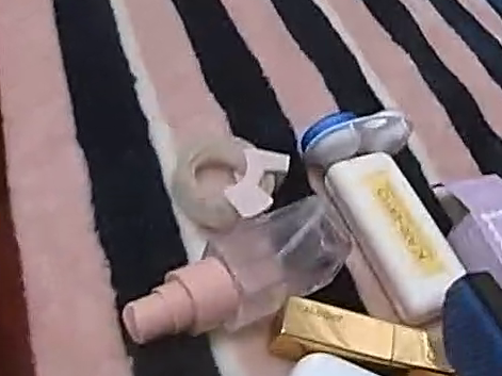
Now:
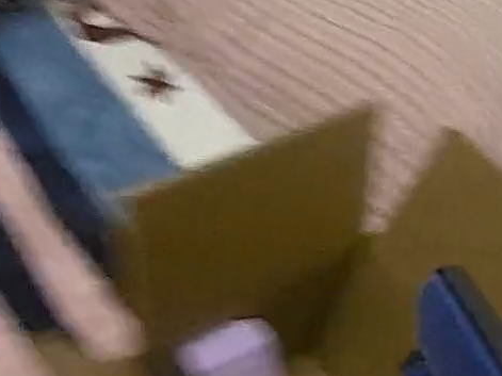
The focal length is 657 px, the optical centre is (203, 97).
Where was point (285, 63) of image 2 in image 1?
out of view
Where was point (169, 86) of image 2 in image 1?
out of view
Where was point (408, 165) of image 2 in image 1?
out of view
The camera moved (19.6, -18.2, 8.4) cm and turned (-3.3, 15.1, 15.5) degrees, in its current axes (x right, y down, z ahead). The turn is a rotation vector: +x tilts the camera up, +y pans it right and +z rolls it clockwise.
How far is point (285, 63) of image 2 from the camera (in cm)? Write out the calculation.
Same point in image 1: out of view, so can't triangulate
Depth ≈ 47.7 cm
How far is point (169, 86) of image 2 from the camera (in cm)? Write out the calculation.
Same point in image 1: out of view, so can't triangulate
Depth ≈ 51.9 cm
